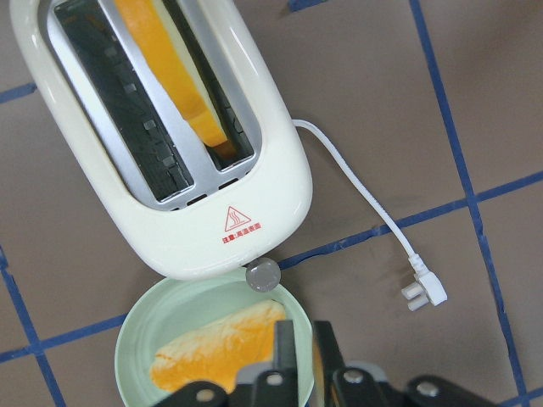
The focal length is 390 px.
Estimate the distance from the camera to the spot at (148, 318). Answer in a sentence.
In this image, the depth of the spot at (148, 318) is roughly 0.394 m.

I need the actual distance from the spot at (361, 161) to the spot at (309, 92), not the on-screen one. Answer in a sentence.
The straight-line distance between the spot at (361, 161) and the spot at (309, 92) is 0.087 m.

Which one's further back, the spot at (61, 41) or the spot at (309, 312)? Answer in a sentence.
Of the spot at (61, 41) and the spot at (309, 312), the one with the larger depth is the spot at (309, 312).

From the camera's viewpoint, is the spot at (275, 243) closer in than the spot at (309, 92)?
Yes

